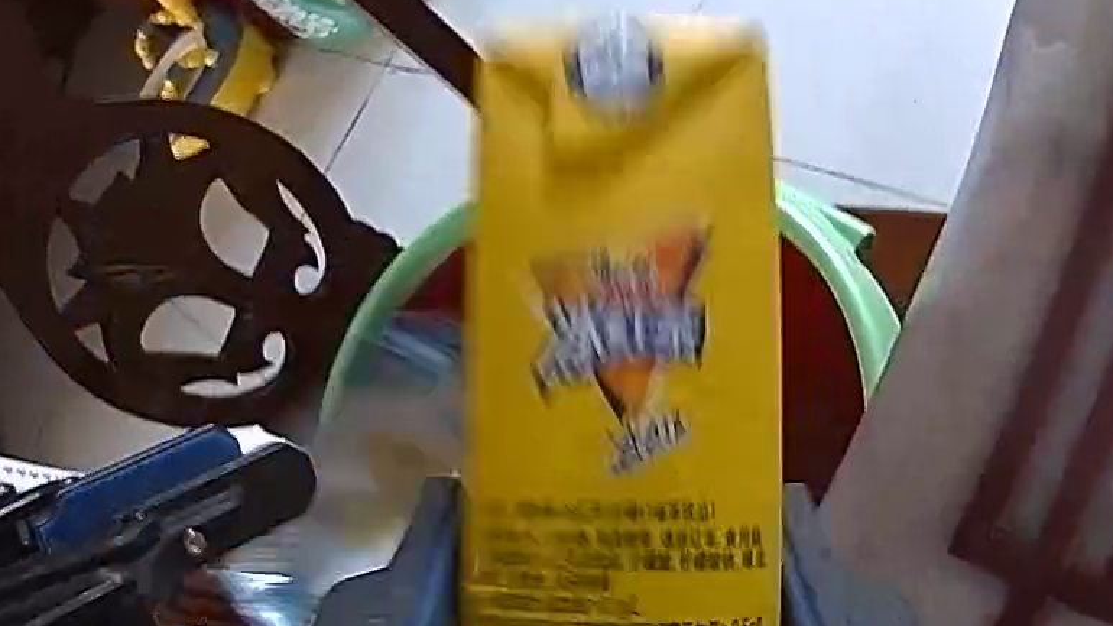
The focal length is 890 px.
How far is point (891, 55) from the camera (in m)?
1.067
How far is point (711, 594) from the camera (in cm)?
9.5
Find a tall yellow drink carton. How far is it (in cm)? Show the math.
Location: (619, 313)
Edge pixels: (465, 524), (780, 529)
Apparent size = sqrt((780 - 465)**2 + (529 - 524)**2) = 315 px
Real size ~ 3.6 cm
Depth = focal length * real size / apparent size = 890 * 3.6 / 315 = 10.2 cm
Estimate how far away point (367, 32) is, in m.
1.636
